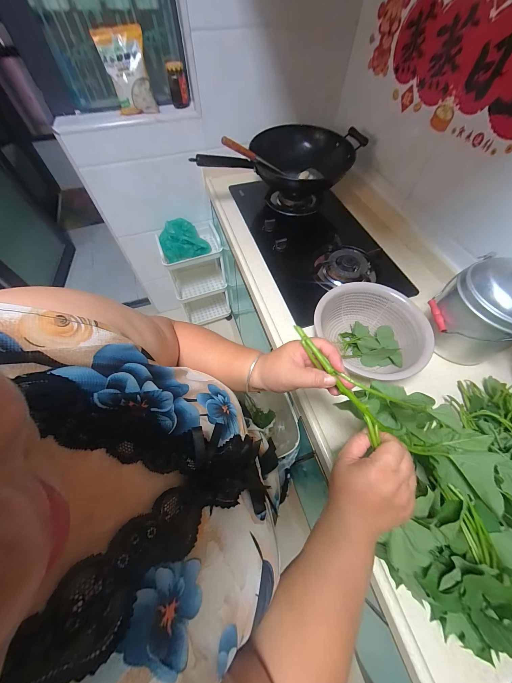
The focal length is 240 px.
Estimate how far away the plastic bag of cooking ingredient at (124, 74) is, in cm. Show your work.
Edge pixels: (114, 25), (134, 115)
True size: about 32.8 cm
Apparent size = sqrt((134 - 114)^2 + (115 - 25)^2) = 92 px
Depth = focal length * true size / apparent size = 240 * 32.8 / 92 = 85.6 cm
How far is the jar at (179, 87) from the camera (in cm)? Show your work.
Edge pixels: (173, 60), (183, 108)
True size: about 19.1 cm
Apparent size = sqrt((183 - 173)^2 + (108 - 60)^2) = 49 px
Depth = focal length * true size / apparent size = 240 * 19.1 / 49 = 93.6 cm
